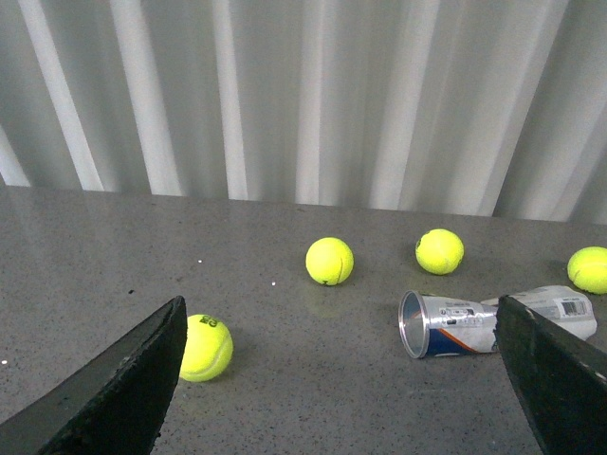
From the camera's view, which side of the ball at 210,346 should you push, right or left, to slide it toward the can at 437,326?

left

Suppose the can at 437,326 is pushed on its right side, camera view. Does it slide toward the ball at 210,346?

yes

